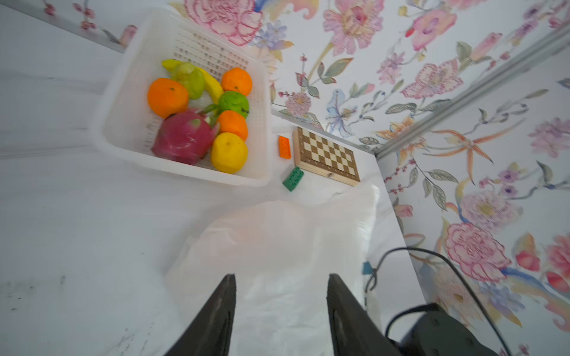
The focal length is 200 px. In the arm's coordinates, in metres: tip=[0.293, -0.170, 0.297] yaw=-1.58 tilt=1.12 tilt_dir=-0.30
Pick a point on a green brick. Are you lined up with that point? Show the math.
Green brick: pixel (294, 178)
Where the gripper would land if lowered straight down: (182, 306)
Gap right in the picture ≈ 0.203 m
Gap up in the picture ≈ 0.263 m
Picture right, in the arm's axes = (cos(yaw), sin(yaw)) = (cos(-1.58), sin(-1.58)) = (-0.009, -1.000)
Picture up, in the arm's axes = (-sin(yaw), cos(yaw)) = (1.000, -0.009)
Move = gap right × picture right + gap up × picture up = 0.203 × (-0.009, -1.000) + 0.263 × (1.000, -0.009) = (0.261, -0.205) m
Goal = tip + move = (0.293, -0.170) + (0.261, -0.205) = (0.554, -0.375) m
Distance to move = √(0.261² + (-0.205)²) = 0.332 m
Lined up (within 0.02 m)? 0.332 ≥ 0.02, so no
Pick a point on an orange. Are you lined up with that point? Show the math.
Orange: pixel (169, 97)
Where the gripper would land if lowered straight down: (182, 306)
Gap right in the picture ≈ -0.110 m
Gap up in the picture ≈ 0.323 m
Picture right, in the arm's axes = (cos(yaw), sin(yaw)) = (cos(-1.58), sin(-1.58)) = (-0.009, -1.000)
Picture up, in the arm's axes = (-sin(yaw), cos(yaw)) = (1.000, -0.009)
Move = gap right × picture right + gap up × picture up = -0.110 × (-0.009, -1.000) + 0.323 × (1.000, -0.009) = (0.324, 0.107) m
Goal = tip + move = (0.293, -0.170) + (0.324, 0.107) = (0.617, -0.063) m
Distance to move = √(0.324² + 0.107²) = 0.341 m
Lined up (within 0.02 m)? 0.341 ≥ 0.02, so no
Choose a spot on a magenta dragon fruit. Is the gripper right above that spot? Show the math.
Magenta dragon fruit: pixel (185, 137)
Where the gripper would land if lowered straight down: (182, 306)
Gap right in the picture ≈ -0.062 m
Gap up in the picture ≈ 0.222 m
Picture right, in the arm's axes = (cos(yaw), sin(yaw)) = (cos(-1.58), sin(-1.58)) = (-0.009, -1.000)
Picture up, in the arm's axes = (-sin(yaw), cos(yaw)) = (1.000, -0.009)
Move = gap right × picture right + gap up × picture up = -0.062 × (-0.009, -1.000) + 0.222 × (1.000, -0.009) = (0.223, 0.060) m
Goal = tip + move = (0.293, -0.170) + (0.223, 0.060) = (0.516, -0.110) m
Distance to move = √(0.223² + 0.060²) = 0.231 m
Lined up (within 0.02 m)? 0.231 ≥ 0.02, so no
